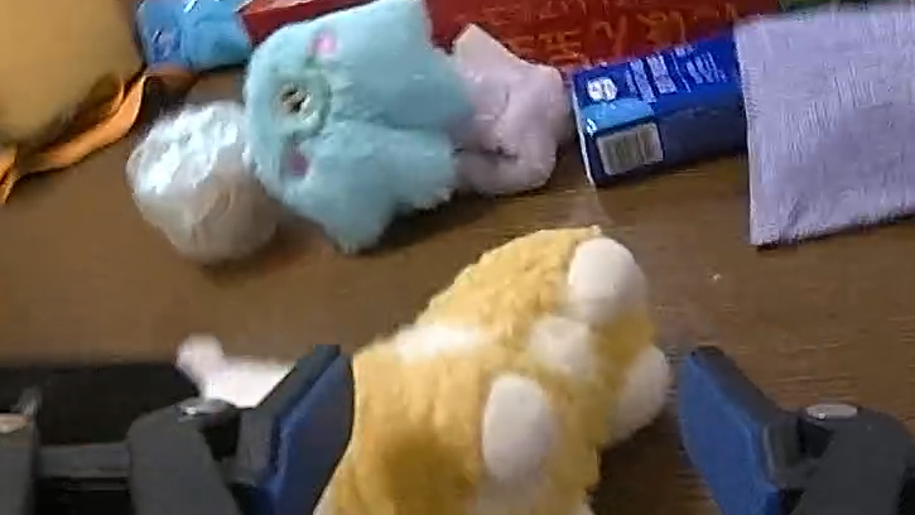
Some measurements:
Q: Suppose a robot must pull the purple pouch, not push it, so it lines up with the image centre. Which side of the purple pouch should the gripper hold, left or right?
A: Left.
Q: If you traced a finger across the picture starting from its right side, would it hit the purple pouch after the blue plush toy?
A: No.
